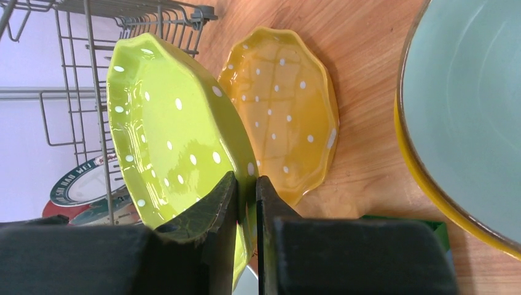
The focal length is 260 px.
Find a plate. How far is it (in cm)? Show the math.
Pixel: (276, 83)
Opposite edges: (253, 31), (321, 183)
Span in the image = sqrt((321 - 253)**2 + (183 - 31)**2) = 167 px
Physical span ~ 17.5 cm
Depth = focal length * physical span / span in the image = 260 * 17.5 / 167 = 27.2 cm
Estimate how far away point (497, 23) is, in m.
0.133
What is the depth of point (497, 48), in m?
0.137
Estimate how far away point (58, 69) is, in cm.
75.1
